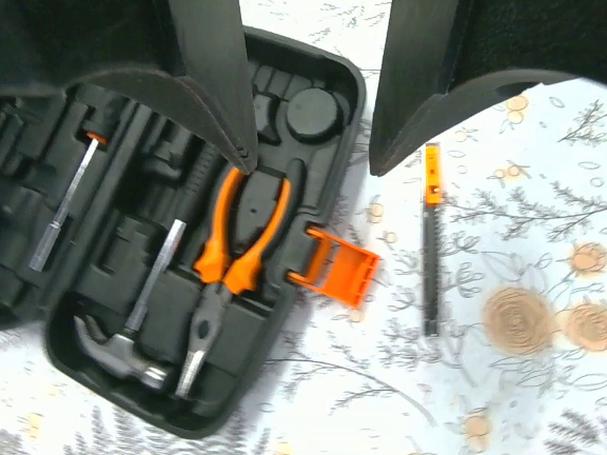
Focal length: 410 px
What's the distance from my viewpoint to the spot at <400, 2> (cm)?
Roughly 10.1 cm from the viewpoint.

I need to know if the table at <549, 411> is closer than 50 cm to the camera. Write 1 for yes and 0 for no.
1

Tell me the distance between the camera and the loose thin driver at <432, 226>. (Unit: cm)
That's 25.8 cm.

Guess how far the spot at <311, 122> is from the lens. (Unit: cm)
Somewhere near 26.5 cm.

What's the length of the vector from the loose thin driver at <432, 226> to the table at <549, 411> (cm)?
The distance is about 12.2 cm.

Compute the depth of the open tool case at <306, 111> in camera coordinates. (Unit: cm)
Around 26.7 cm.

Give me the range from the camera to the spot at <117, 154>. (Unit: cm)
It's roughly 27.7 cm from the lens.

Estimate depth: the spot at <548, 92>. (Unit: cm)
About 25.8 cm from the camera.

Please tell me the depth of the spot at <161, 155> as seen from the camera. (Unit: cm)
I'd estimate 27.8 cm.

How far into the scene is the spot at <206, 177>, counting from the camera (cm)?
It's roughly 26.9 cm from the lens.

